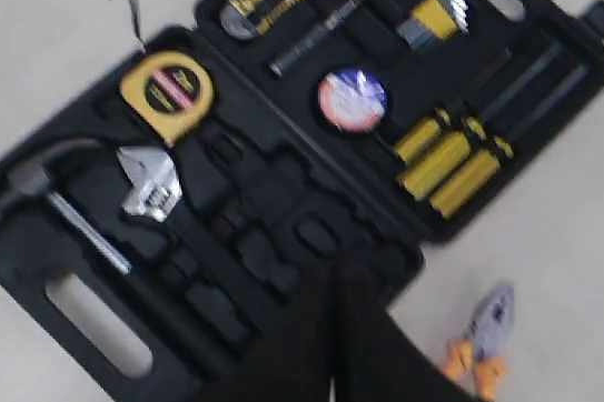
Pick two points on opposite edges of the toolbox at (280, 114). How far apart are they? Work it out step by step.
Actual span: about 26.0 cm
Endpoints: (195, 9), (412, 278)
Span in pixels = sqrt((412 - 195)^2 + (278 - 9)^2) = 346 px
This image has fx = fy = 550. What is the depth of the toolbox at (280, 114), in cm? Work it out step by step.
Depth = focal length * actual span / span in pixels = 550 * 26.0 / 346 = 41.3 cm
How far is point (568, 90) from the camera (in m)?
0.438
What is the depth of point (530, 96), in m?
0.436
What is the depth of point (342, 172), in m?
0.403
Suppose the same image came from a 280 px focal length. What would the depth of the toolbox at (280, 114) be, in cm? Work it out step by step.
Depth = focal length * actual span / span in pixels = 280 * 26.0 / 346 = 21.0 cm
